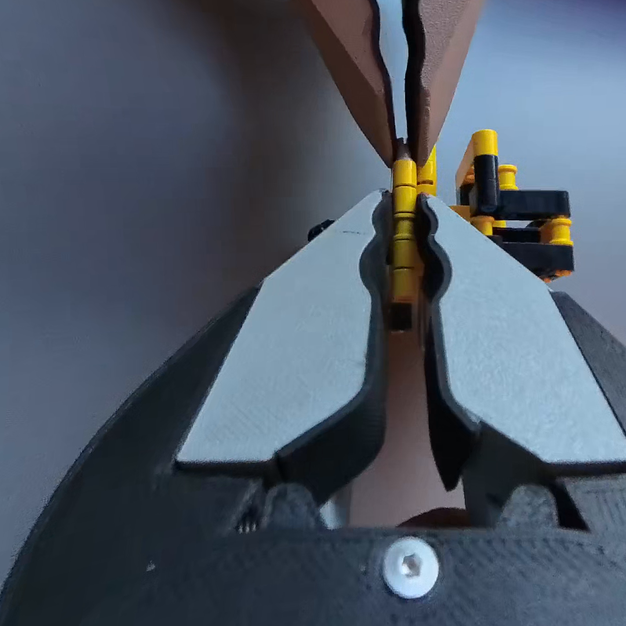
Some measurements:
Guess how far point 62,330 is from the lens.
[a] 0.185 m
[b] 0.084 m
a
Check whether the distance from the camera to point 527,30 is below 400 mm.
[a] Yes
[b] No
a
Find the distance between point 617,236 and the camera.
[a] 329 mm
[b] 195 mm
b
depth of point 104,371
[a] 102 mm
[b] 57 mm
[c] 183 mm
c
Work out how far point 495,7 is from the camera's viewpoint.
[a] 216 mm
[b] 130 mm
a
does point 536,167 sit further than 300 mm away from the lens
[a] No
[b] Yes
a
